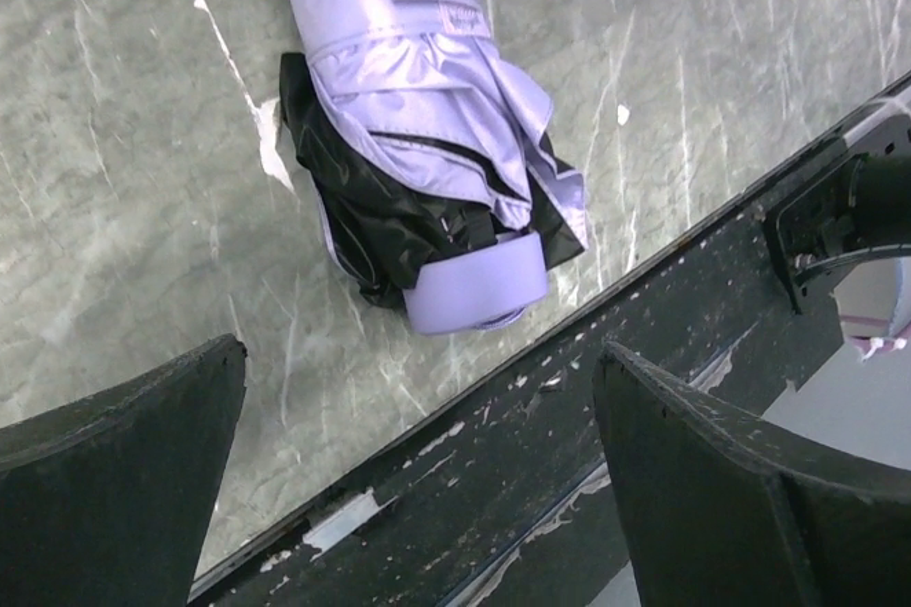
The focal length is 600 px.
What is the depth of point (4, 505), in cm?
6.8
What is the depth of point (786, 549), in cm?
6.6
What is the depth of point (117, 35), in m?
0.182
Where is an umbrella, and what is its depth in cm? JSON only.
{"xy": [413, 117], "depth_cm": 17.0}
